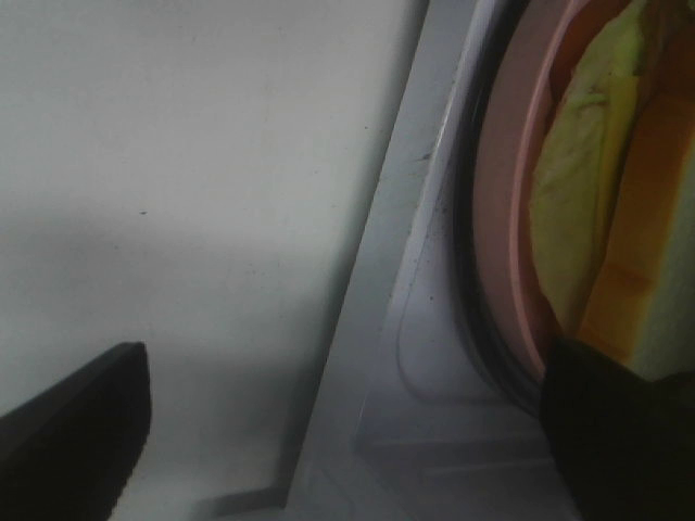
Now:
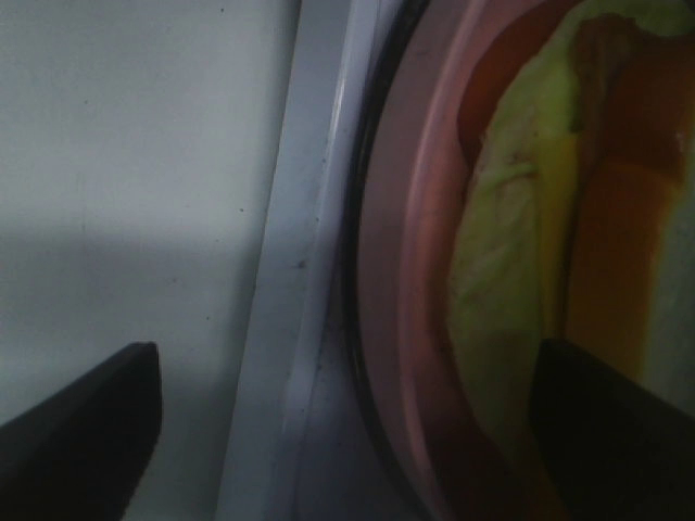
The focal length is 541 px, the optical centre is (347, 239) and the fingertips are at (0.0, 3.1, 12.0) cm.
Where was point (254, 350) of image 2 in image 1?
[379, 223]
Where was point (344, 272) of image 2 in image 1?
[456, 164]
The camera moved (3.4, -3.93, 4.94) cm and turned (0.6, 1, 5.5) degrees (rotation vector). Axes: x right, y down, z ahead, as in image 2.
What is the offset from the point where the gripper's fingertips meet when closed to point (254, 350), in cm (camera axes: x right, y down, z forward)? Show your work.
Match in image 1: (379, 223)
Lens distortion: small
With the camera's turn undone = (379, 223) rotated by (-0.6, -1, -5.5) degrees = (368, 226)
Shift in y = 226 - 350 = -124 px
Pixels from centre = 226 - 239 = -13 px
Depth = (focal length · move down - pixels from centre · move ahead) / shift = (541 · (-3.93) - (-13) · 4.94) / (-124) = (-2126.13 - (-64.22)) / (-124) = -2061.91 / (-124) = 16.6 cm
Right of the camera = (x - centre x) · depth / focal length = (254 - 347) · 16.6 / 541 = -2.9 cm
Down from the camera = (y - centre y) · depth / focal length = (350 - 239) · 16.6 / 541 = 3.4 cm
From the fingertips = (right, down, depth) - fingertips = (-2.9, 3.4, 16.6) - (0.0, 3.1, 12.0) = (-2.9, 0.3, 4.6) cm
Between the fingers? no
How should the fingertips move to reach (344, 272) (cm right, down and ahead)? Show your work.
Match in image 1: (456, 164)
Lens distortion: small
With the camera's turn undone = (456, 164) rotated by (-0.6, -1, -5.5) degrees = (439, 160)
Shift in y = 160 - 272 = -112 px
Pixels from centre = 160 - 239 = -79 px
Depth = (focal length · move down - pixels from centre · move ahead) / shift = (541 · (-3.93) - (-79) · 4.94) / (-112) = (-2126.13 - (-390.26)) / (-112) = -1735.87 / (-112) = 15.5 cm
Right of the camera = (x - centre x) · depth / focal length = (344 - 347) · 15.5 / 541 = -0.1 cm
Down from the camera = (y - centre y) · depth / focal length = (272 - 239) · 15.5 / 541 = 0.9 cm
From the fingertips = (right, down, depth) - fingertips = (-0.1, 0.9, 15.5) - (0.0, 3.1, 12.0) = (-0.1, -2.2, 3.5) cm
Between the fingers? no
